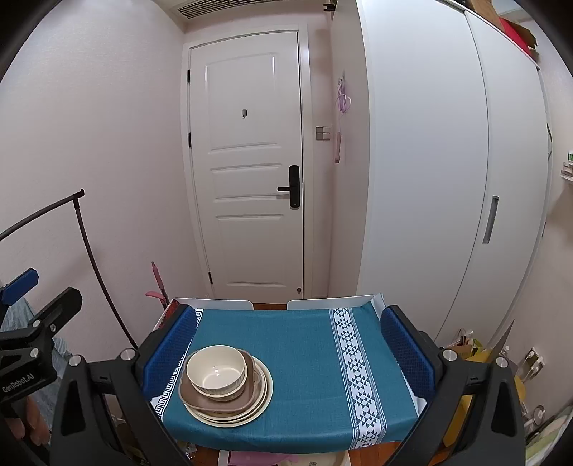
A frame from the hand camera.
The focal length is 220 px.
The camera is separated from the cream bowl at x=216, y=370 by 1.4 feet.
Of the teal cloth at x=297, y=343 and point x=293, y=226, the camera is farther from point x=293, y=226.
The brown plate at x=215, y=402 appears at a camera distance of 1.1 feet.
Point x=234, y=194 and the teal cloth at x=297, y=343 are 3.9 feet apart.
